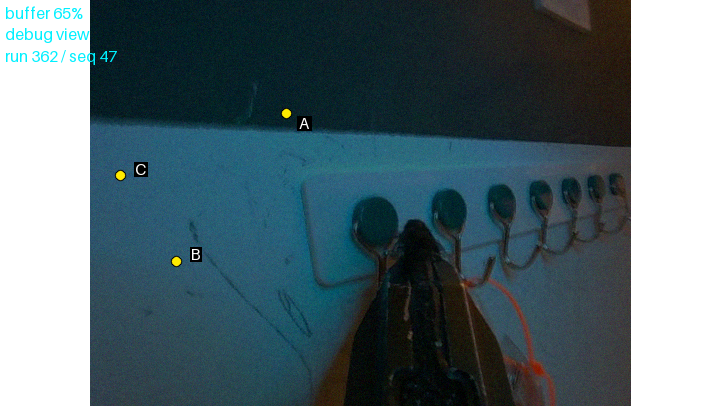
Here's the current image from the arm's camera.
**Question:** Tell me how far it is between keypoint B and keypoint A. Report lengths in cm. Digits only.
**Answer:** 6.0

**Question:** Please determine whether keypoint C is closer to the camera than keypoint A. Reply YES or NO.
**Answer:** YES

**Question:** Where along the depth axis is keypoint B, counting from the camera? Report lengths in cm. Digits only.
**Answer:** 9.2

